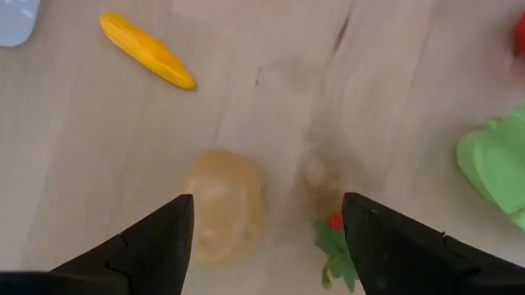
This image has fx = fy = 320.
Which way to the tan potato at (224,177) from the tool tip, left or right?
Left
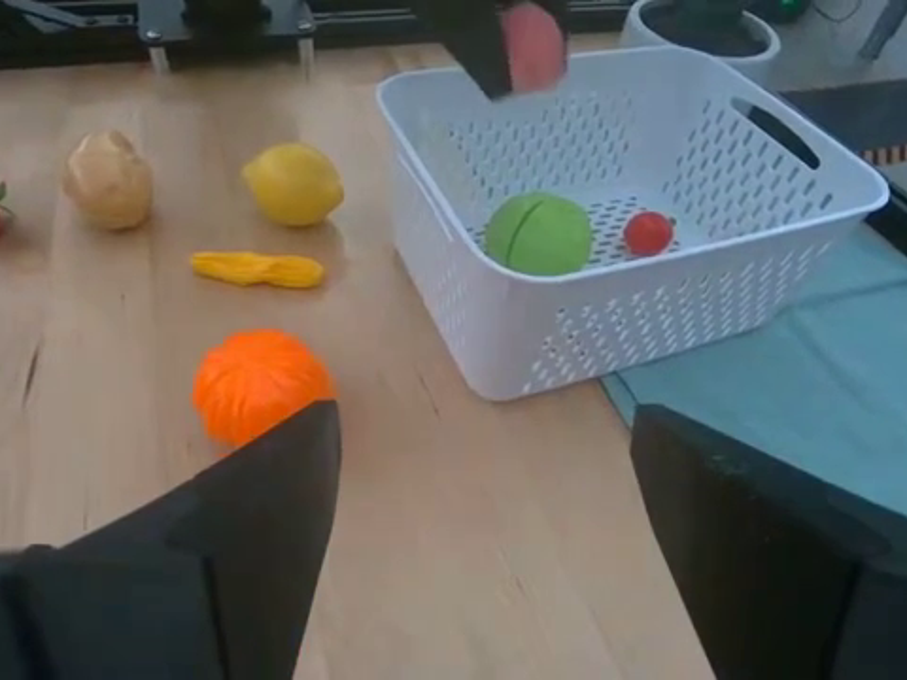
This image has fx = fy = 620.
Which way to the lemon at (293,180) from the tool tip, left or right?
Left
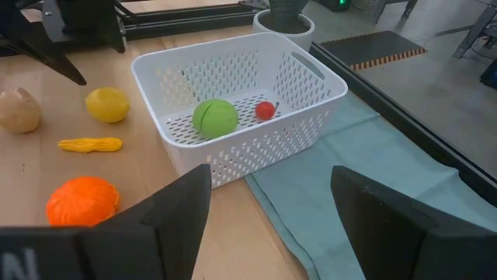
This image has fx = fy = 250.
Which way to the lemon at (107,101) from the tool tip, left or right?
Left
